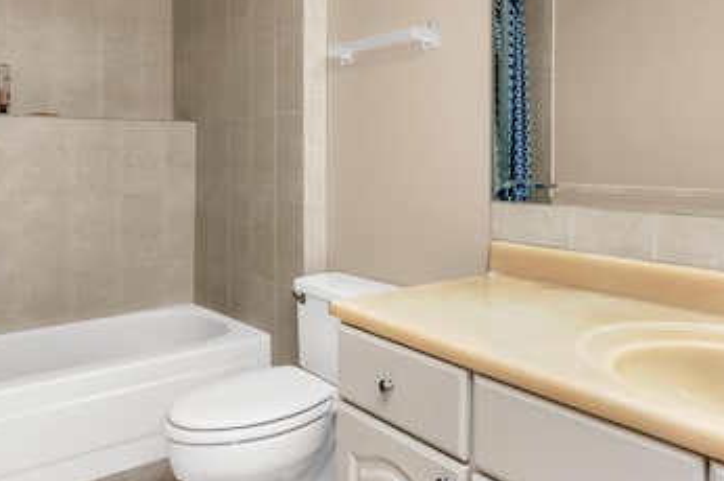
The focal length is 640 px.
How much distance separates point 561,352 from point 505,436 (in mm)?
166

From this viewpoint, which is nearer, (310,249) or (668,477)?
(668,477)

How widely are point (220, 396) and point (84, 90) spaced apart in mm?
2011

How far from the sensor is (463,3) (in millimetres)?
1809

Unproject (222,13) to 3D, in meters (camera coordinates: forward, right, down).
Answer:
(2.88, -0.65, -1.07)

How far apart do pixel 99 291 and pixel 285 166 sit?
49.9 inches

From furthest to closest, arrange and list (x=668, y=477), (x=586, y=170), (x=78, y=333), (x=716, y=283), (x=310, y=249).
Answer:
(x=78, y=333) → (x=310, y=249) → (x=586, y=170) → (x=716, y=283) → (x=668, y=477)

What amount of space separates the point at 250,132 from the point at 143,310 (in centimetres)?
113

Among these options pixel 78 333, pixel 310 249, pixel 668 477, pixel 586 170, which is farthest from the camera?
pixel 78 333

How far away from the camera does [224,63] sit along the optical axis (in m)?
2.90

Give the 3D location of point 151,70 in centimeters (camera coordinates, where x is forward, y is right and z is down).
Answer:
(335, -113, -93)

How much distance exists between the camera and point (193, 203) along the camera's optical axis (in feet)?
10.9

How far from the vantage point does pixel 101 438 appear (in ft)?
7.80

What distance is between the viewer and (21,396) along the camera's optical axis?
87.5 inches

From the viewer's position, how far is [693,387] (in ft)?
3.81

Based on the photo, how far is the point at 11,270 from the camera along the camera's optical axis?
292 centimetres

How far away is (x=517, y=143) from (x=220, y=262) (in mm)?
1803

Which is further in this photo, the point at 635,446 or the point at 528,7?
the point at 528,7

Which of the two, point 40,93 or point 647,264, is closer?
point 647,264

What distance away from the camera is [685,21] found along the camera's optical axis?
1.37 m

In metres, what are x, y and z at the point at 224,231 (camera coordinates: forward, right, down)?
(3.04, -0.65, -0.06)

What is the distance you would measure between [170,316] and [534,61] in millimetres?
2270

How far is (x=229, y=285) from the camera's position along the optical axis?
3.03m
